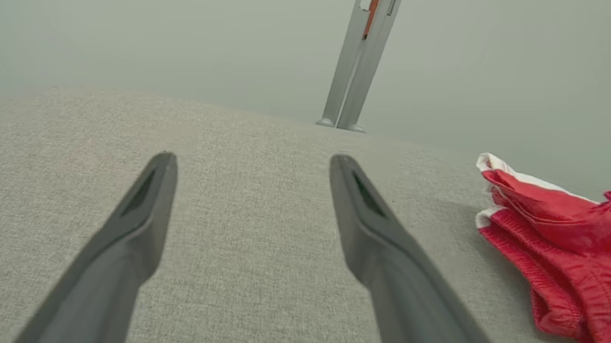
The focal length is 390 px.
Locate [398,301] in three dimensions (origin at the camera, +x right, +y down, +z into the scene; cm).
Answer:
(1.6, 2.3, 7.3)

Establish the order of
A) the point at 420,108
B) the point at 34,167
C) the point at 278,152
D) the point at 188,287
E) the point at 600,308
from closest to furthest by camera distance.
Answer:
the point at 188,287 < the point at 600,308 < the point at 34,167 < the point at 278,152 < the point at 420,108

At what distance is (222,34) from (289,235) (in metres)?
0.540

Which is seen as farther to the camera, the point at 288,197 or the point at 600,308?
the point at 288,197

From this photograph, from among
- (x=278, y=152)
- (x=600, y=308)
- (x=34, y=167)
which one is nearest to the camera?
(x=600, y=308)

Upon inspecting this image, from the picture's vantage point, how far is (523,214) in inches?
12.17

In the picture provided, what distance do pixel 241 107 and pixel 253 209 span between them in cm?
52.4

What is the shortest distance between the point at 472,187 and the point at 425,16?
416 millimetres

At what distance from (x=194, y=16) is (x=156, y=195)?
0.695 m

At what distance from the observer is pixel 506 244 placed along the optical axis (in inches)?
12.25

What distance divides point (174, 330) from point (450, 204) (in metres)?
0.277

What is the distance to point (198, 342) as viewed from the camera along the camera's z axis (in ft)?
0.697

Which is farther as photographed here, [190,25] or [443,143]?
[443,143]

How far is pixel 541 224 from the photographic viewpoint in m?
0.294

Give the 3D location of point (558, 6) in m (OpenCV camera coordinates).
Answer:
(0.442, -0.291, 0.719)

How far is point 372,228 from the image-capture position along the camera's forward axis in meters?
0.084

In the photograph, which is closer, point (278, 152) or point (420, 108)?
point (278, 152)

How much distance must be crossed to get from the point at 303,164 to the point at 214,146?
90mm

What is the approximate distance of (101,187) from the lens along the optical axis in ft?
0.946

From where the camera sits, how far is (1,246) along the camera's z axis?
0.729 ft

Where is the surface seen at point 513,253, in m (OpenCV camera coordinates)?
(0.148, 0.059, 0.304)

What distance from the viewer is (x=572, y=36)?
0.750 m

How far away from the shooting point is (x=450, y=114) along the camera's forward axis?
0.827 m
